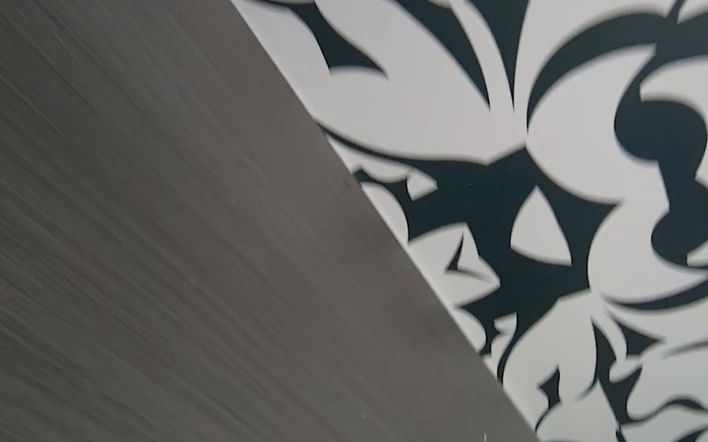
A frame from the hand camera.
From the lens, the surface at column 26, row 53 is about 27.4 cm away.
The distance of the surface at column 26, row 53 from the surface at column 691, row 156 is about 55.6 cm.
From the lens, the surface at column 663, row 283 is about 52.9 cm away.
A string stretched from the surface at column 610, row 222 to the surface at column 229, row 204 would measure 42.5 cm.
How much farther the surface at column 407, row 370 is than the surface at column 644, row 10 from the camera: 8.5 cm.
Relative to the camera, the surface at column 691, row 156 sits at a depth of 43.6 cm.
Of the two, the surface at column 229, row 204 and the surface at column 610, row 222, the farther is the surface at column 610, row 222.
